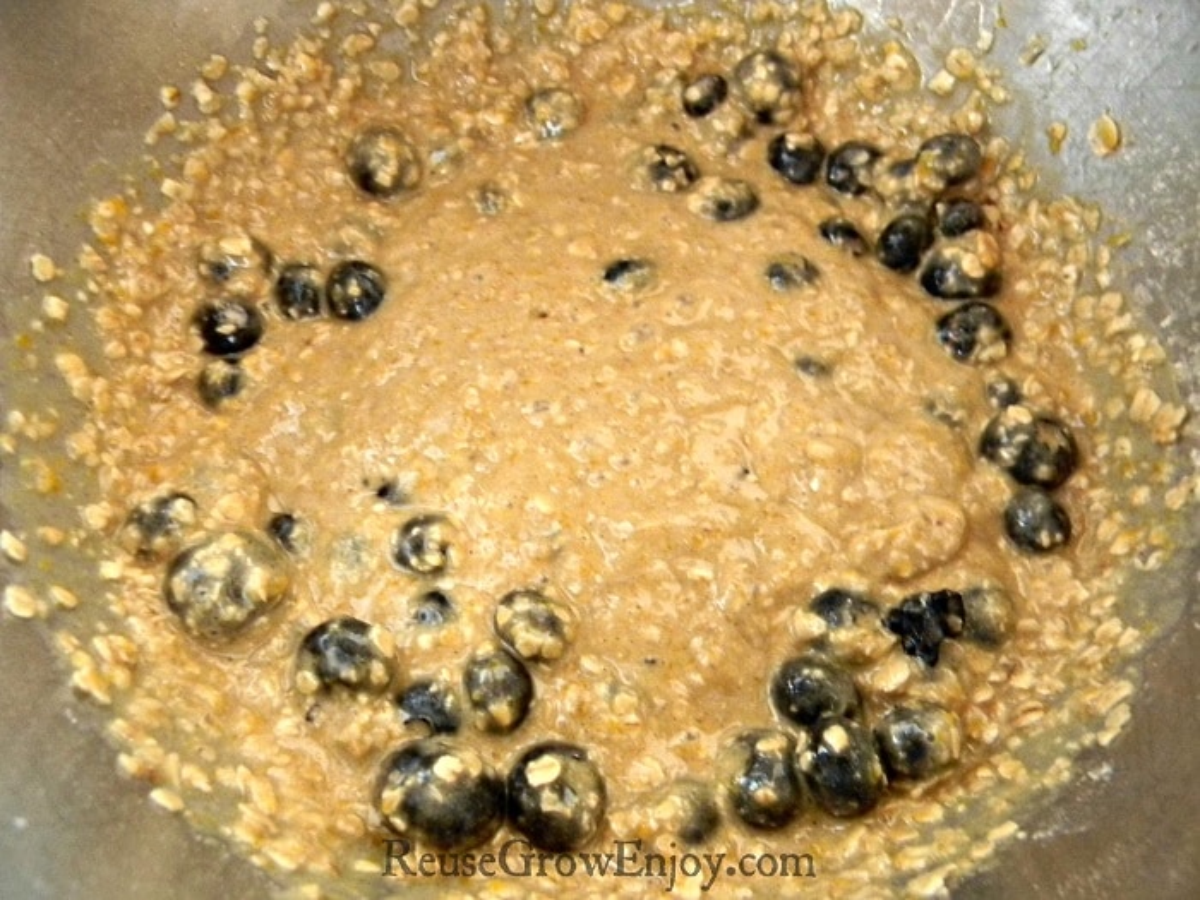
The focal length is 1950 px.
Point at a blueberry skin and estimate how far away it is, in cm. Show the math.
Pixel: (926, 623)
Endpoints: (900, 638), (962, 602)
Size in pixels = √((962 - 900)² + (638 - 602)²) = 72 px
Real size ≈ 1.0 cm
Distance from the camera = focal length · real size / size in pixels = 1950 · 1.0 / 72 = 27.1 cm
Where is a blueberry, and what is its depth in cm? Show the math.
Pixel: (225, 585)
Endpoints: (168, 607), (285, 559)
Size in pixels = √((285 - 168)² + (607 - 559)²) = 126 px
Real size ≈ 1.8 cm
Distance from the camera = focal length · real size / size in pixels = 1950 · 1.8 / 126 = 27.9 cm
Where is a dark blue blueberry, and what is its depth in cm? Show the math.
Pixel: (441, 794)
Endpoints: (383, 774), (503, 818)
Size in pixels = √((503 - 383)² + (818 - 774)²) = 128 px
Real size ≈ 1.7 cm
Distance from the camera = focal length · real size / size in pixels = 1950 · 1.7 / 128 = 25.9 cm
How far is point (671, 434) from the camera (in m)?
0.29
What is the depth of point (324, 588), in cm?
28.3
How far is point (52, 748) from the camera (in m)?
0.26
